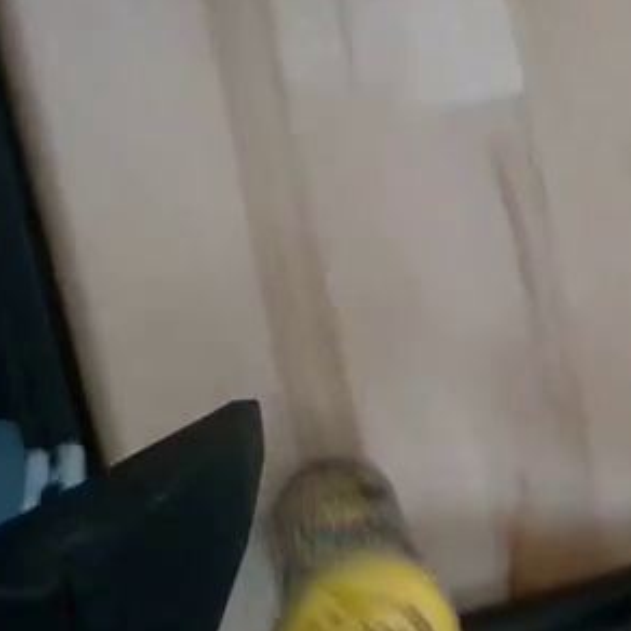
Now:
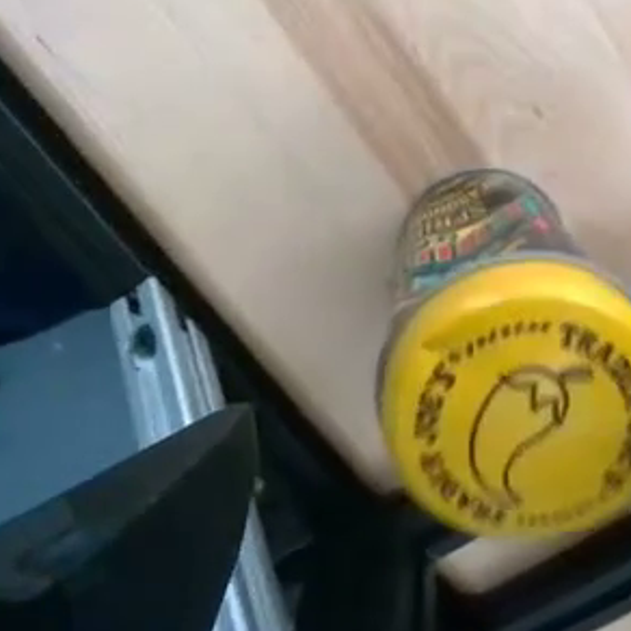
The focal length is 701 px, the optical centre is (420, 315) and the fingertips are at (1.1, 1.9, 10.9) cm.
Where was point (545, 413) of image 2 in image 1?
out of view
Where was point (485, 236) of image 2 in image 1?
[365, 524]
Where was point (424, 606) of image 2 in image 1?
out of view
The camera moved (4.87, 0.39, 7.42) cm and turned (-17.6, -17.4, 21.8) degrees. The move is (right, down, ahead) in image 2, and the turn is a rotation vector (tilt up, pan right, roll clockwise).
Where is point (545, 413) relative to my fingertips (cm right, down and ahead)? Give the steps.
Match in image 1: out of view, so can't triangulate
Estimated depth: about 11.2 cm
Right of the camera = (x - centre x) * depth / focal length = (545 - 420) * 11.2 / 701 = 2.0 cm
Down from the camera = (y - centre y) * depth / focal length = (413 - 315) * 11.2 / 701 = 1.6 cm
From the fingertips = (right, down, depth) - fingertips = (2.0, 1.6, 11.2) - (1.1, 1.9, 10.9) = (0.9, -0.3, 0.3) cm
Would closing now pinch that exact spot? yes
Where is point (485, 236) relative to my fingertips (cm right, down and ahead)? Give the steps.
Match in image 1: (365, 524)
Lens distortion: small
Without the rotation = (365, 524) rotated by (17.6, 17.4, -21.8) degrees = (616, 274)
Shift in x = 616 - 485 = 131 px
Pixels from centre = 616 - 420 = 196 px
Depth = (focal length * move right - pixels from centre * move ahead) / shift = (701 * 4.87 - 196 * 7.42) / 131 = (3413.87 - 1454.32) / 131 = 1959.55 / 131 = 15.0 cm
Right of the camera = (x - centre x) * depth / focal length = (485 - 420) * 15.0 / 701 = 1.4 cm
Down from the camera = (y - centre y) * depth / focal length = (236 - 315) * 15.0 / 701 = -1.7 cm
From the fingertips = (right, down, depth) - fingertips = (1.4, -1.7, 15.0) - (1.1, 1.9, 10.9) = (0.3, -3.6, 4.1) cm
Would closing now pinch that exact spot? no
